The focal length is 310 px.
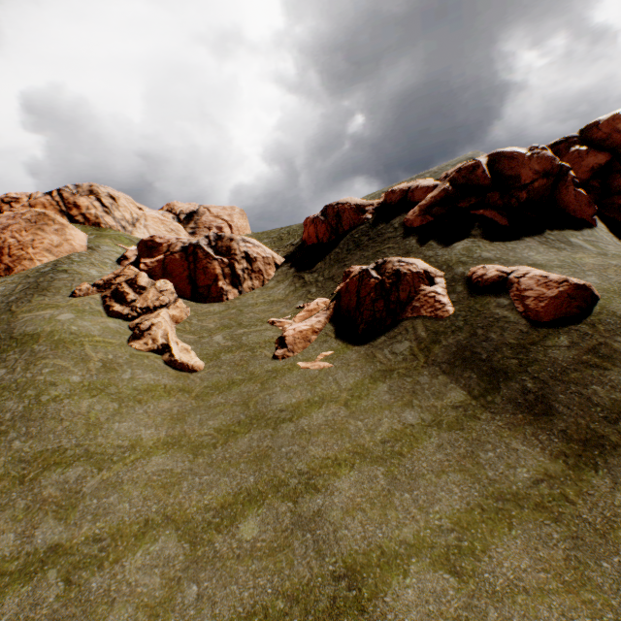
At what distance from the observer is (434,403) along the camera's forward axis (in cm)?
1188

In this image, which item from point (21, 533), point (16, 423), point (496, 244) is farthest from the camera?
point (496, 244)

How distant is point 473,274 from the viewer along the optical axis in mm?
15727

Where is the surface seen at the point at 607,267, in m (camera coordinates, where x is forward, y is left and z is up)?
(14.71, -14.09, 2.05)

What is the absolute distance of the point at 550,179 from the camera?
19891 millimetres

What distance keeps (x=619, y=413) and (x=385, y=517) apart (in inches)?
302

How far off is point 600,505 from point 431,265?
503 inches

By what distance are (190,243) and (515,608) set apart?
27959mm

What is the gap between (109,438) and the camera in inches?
465

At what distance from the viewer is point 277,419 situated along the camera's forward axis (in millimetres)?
12516

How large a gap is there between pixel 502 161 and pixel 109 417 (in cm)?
2717

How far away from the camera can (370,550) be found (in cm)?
774

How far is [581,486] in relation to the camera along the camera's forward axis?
8.28 m

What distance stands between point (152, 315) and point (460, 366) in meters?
17.0

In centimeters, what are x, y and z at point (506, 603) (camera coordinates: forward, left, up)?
(661, -416, -623)

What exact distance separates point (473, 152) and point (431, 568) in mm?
29131

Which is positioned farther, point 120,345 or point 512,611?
point 120,345

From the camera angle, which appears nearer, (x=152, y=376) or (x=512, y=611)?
(x=512, y=611)

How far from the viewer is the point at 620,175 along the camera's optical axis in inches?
937

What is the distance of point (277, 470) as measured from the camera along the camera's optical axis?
1041 centimetres

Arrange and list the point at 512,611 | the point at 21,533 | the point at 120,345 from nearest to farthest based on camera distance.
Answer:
the point at 512,611 < the point at 21,533 < the point at 120,345

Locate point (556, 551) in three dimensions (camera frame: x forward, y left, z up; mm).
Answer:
(7293, -5777, -5663)
